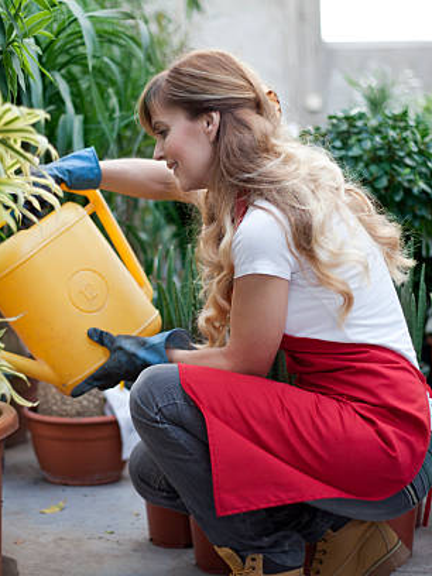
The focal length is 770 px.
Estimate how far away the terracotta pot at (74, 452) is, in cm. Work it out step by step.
Edge pixels: (31, 445), (122, 445)
True span ≈ 26.5 cm
Span in pixels = 122 - 31 = 91 px
Distance from the camera = focal length × true span / span in pixels = 770 × 26.5 / 91 = 224.2 cm
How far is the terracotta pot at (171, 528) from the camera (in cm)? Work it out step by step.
Edge pixels: (147, 526), (190, 526)
True span ≈ 10.0 cm
Span in pixels = 190 - 147 = 43 px
Distance from the camera = focal length × true span / span in pixels = 770 × 10.0 / 43 = 179.1 cm
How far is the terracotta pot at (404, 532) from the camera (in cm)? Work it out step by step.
Edge pixels: (417, 507), (409, 552)
True span ≈ 9.7 cm
Span in pixels = √((417 - 409)² + (552 - 507)²) = 46 px
Distance from the camera = focal length × true span / span in pixels = 770 × 9.7 / 46 = 162.4 cm
